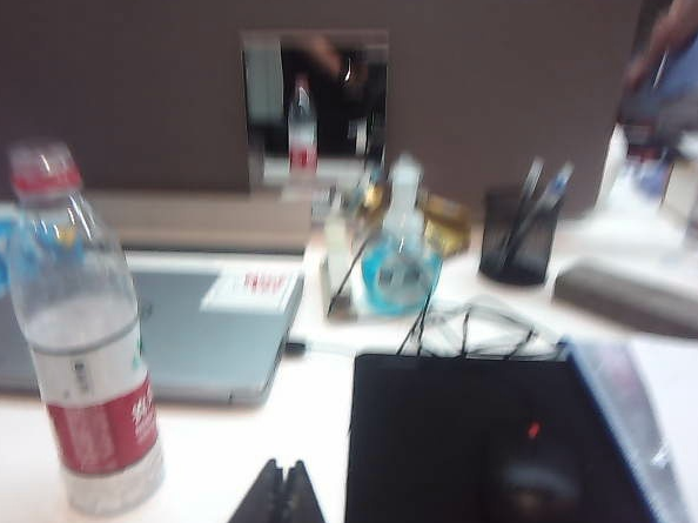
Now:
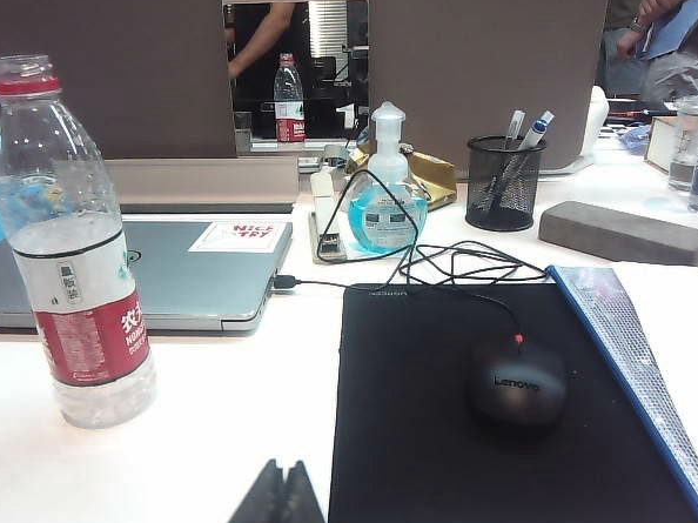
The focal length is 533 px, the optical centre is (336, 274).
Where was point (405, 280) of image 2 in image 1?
[417, 349]
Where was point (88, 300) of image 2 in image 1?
[100, 395]
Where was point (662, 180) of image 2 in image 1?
[678, 232]
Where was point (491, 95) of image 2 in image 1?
[508, 146]
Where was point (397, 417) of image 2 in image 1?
[408, 518]
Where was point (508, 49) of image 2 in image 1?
[526, 102]
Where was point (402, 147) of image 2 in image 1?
[417, 199]
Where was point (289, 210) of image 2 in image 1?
[301, 252]
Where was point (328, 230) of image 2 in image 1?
[341, 292]
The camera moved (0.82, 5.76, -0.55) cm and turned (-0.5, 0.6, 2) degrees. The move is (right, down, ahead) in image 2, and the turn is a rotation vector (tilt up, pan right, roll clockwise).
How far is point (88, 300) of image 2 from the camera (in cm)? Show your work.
In image 1: (100, 395)
Lens distortion: small
Without the rotation = (100, 395) rotated by (0.5, -0.6, -2) degrees = (98, 399)
Disparity in y = 399 - 300 = 99 px
Pixels from centre = 399 - 274 = 125 px
Depth = (focal length * move down - pixels from centre * move ahead) / disparity = (533 * 5.76 - 125 * (-0.55)) / 99 = (3070.08 - (-68.75)) / 99 = 3138.83 / 99 = 31.7 cm
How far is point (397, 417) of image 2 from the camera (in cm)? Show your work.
In image 1: (408, 518)
Lens distortion: small
Without the rotation = (408, 518) rotated by (0.5, -0.6, -2) degrees = (410, 510)
Disparity in y = 510 - 417 = 93 px
Pixels from centre = 510 - 274 = 236 px
Depth = (focal length * move down - pixels from centre * move ahead) / disparity = (533 * 5.76 - 236 * (-0.55)) / 93 = (3070.08 - (-129.8)) / 93 = 3199.88 / 93 = 34.4 cm
